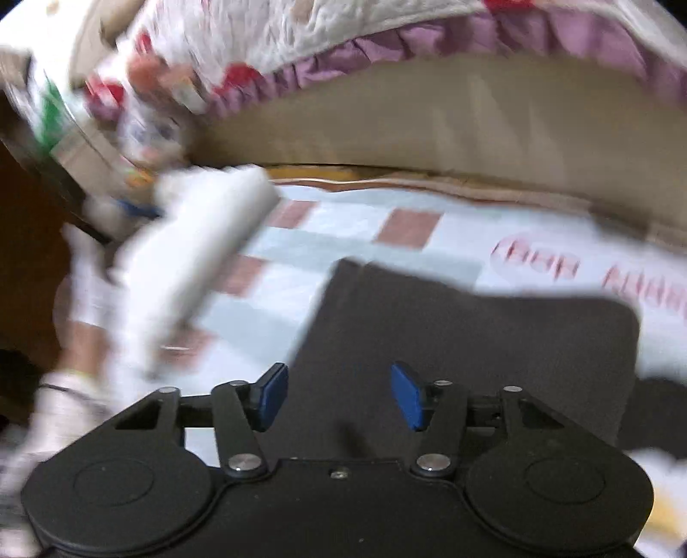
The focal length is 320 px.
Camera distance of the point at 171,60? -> about 18 in
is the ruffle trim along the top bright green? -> no, it's purple
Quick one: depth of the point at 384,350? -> about 11 in
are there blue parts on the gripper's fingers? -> yes, both fingers have blue tips.
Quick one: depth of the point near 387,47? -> about 11 in
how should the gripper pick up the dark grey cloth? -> pinch a raised fold or an edge gently between the fingertips and lift it slowly.
